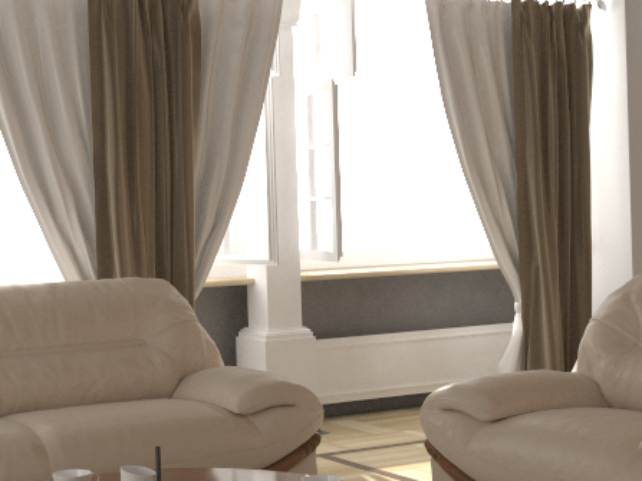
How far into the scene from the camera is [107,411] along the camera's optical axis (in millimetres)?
4302

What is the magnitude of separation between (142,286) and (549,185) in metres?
2.68

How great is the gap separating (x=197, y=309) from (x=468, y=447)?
2.68 m

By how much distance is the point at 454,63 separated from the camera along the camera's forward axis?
21.9 ft

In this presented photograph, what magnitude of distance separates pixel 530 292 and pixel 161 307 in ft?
8.39

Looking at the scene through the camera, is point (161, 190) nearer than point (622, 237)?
Yes

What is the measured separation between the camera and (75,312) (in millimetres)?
4723

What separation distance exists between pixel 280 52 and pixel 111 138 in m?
1.34

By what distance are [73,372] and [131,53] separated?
1633 millimetres

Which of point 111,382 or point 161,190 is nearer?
point 111,382

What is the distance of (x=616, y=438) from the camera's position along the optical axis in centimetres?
381

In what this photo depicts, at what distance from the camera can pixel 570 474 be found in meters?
3.84

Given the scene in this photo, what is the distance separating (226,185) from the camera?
5955 millimetres

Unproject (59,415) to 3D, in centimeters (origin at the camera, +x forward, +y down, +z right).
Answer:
(424, 59, -88)

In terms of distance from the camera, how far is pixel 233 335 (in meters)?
6.76

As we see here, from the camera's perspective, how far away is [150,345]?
483 centimetres

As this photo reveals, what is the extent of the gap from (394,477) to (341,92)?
256 centimetres

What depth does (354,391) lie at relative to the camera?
7.05 metres

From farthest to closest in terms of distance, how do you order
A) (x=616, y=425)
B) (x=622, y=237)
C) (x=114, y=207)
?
(x=622, y=237), (x=114, y=207), (x=616, y=425)

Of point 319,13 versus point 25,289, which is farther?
point 319,13

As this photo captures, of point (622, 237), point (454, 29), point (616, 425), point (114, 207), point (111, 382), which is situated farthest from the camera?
point (622, 237)

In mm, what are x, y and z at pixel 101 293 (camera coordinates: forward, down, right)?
(4853, 206, -845)

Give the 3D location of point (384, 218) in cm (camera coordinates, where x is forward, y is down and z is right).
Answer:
(746, -12, 36)
